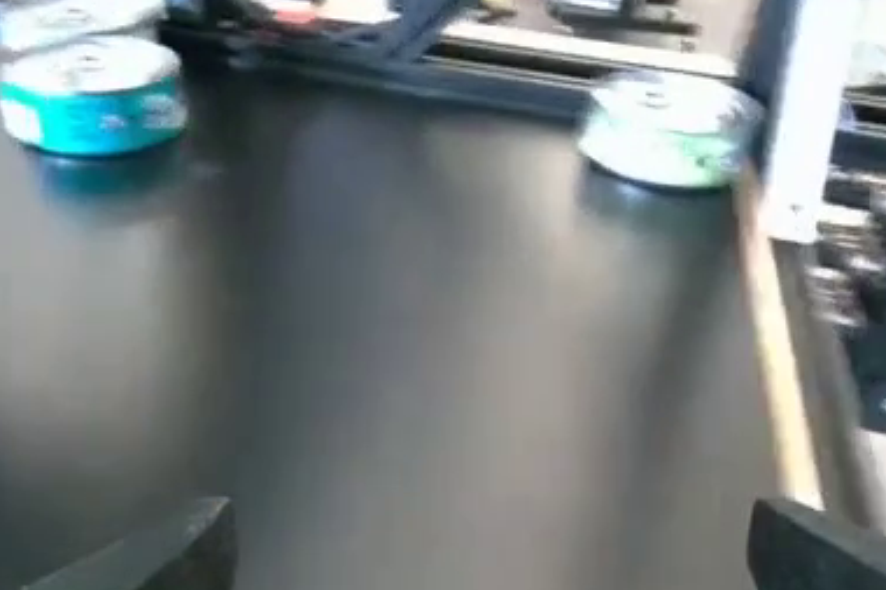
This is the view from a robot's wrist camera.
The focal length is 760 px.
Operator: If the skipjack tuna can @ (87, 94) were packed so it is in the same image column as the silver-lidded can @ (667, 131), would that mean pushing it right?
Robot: yes
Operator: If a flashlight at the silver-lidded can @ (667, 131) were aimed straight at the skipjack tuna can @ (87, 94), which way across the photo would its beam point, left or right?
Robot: left
